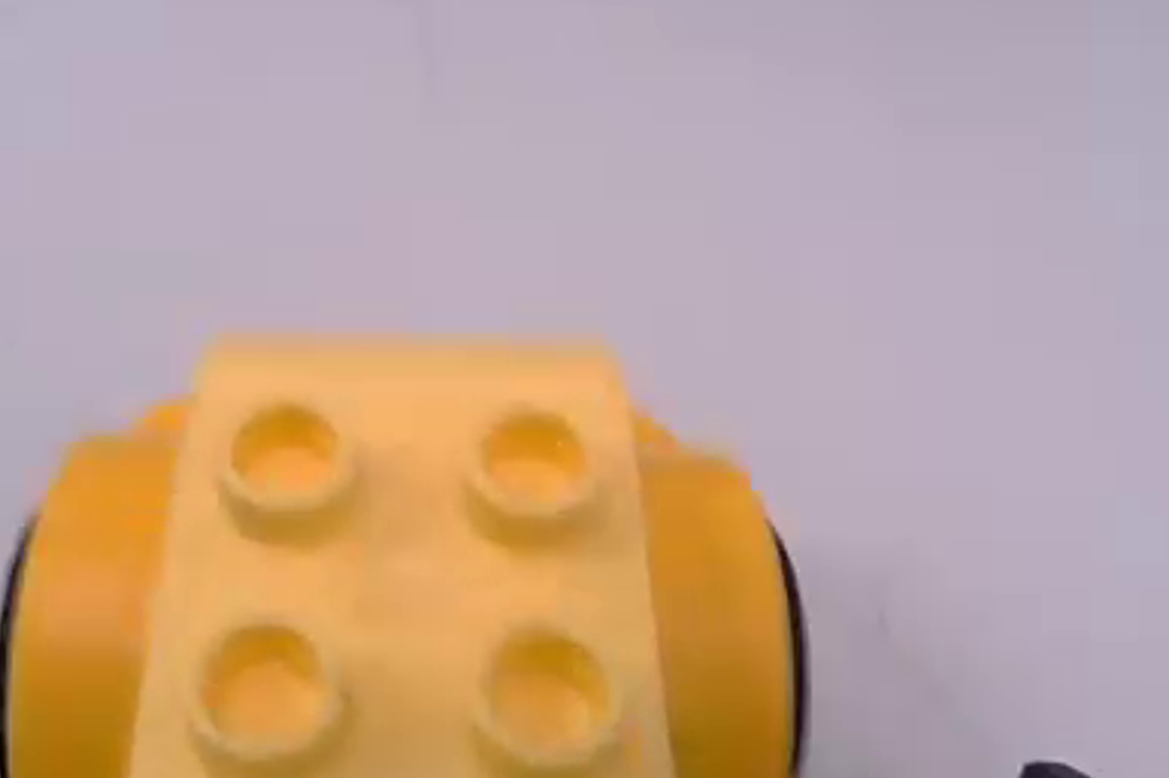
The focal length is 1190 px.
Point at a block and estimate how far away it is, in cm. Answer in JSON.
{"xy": [401, 658], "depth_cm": 7.3}
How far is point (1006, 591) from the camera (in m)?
0.123
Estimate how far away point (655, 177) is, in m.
0.161
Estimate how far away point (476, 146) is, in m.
0.165
